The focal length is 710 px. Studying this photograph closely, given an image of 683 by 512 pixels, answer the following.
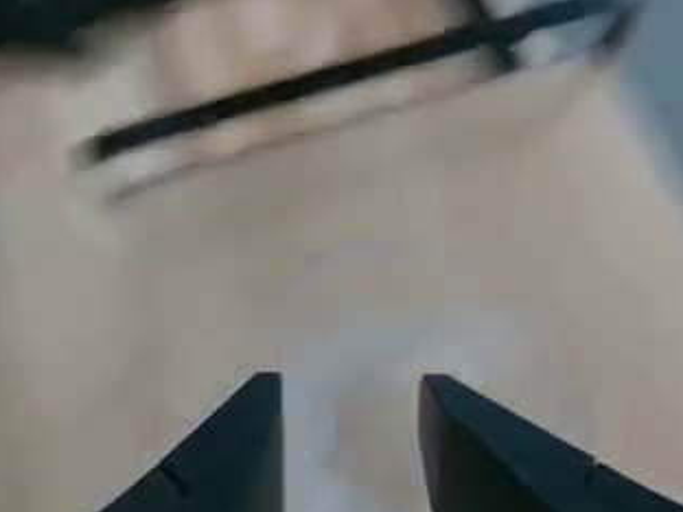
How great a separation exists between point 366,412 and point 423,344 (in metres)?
0.030

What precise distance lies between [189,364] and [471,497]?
169 mm

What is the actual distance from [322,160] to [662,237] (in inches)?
4.82

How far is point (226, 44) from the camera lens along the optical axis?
479 mm

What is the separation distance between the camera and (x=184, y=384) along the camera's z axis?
23.8 centimetres

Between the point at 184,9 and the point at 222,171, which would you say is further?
the point at 184,9

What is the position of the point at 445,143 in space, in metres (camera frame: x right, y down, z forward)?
(0.038, -0.042, 0.270)

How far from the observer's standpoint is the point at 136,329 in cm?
40.1

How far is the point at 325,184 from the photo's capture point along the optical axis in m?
0.266

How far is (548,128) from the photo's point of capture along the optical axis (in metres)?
0.271

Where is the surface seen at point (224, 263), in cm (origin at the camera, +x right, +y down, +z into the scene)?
(-4.2, 0.3, 25.5)

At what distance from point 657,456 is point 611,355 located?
34mm

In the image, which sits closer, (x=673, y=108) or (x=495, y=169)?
(x=495, y=169)

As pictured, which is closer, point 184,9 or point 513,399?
point 513,399

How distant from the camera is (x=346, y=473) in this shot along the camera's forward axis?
0.224 m

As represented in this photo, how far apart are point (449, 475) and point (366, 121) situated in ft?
0.654

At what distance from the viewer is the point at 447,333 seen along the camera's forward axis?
0.241 metres

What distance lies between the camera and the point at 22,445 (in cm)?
37.5

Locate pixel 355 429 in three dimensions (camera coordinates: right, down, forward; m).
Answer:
(0.004, 0.056, 0.229)

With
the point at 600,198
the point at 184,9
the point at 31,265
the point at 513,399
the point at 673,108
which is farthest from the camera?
the point at 673,108

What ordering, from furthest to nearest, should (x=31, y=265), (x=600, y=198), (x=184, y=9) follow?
(x=184, y=9) → (x=31, y=265) → (x=600, y=198)

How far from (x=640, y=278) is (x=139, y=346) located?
0.876 ft

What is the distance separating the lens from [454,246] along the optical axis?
254 millimetres
